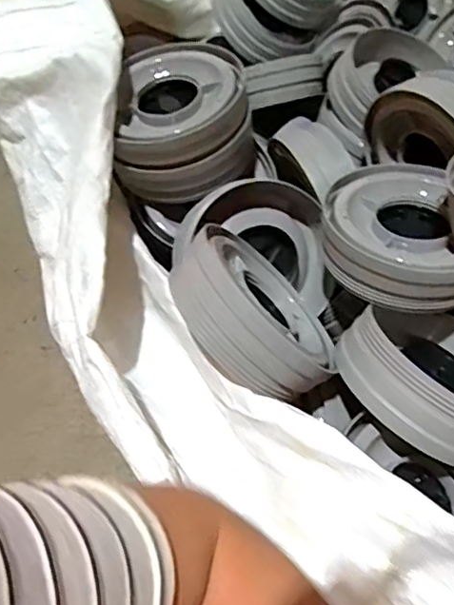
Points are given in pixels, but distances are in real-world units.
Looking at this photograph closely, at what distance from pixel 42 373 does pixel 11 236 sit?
0.37m

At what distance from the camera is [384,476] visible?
1.254 feet

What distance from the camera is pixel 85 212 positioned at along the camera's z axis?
0.50 meters

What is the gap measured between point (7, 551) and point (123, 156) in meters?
0.46

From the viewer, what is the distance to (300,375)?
0.47 m

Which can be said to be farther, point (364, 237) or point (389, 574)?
point (364, 237)

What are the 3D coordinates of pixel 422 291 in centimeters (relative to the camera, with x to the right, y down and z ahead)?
(16.6, -0.9, 49.3)

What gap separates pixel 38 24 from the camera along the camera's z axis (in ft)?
2.12

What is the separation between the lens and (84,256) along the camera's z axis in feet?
1.61

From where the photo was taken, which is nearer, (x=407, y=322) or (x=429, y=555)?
(x=429, y=555)

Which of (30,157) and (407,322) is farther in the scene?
(30,157)

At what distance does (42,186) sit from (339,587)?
19.79 inches

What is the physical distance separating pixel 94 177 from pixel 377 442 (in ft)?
1.09

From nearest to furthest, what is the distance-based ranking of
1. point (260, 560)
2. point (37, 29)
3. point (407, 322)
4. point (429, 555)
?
point (260, 560)
point (429, 555)
point (407, 322)
point (37, 29)

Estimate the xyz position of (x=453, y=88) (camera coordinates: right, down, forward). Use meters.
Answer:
(0.210, -0.198, 0.548)

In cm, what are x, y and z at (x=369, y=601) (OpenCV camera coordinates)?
(10.0, 20.9, 39.4)

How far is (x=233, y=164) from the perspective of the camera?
617mm

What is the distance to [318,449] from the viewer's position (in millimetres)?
401

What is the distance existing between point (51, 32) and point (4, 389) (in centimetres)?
62.7

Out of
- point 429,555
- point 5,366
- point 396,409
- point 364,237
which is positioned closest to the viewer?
point 429,555

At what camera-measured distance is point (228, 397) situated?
1.504 feet

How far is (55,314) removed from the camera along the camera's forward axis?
60.0cm
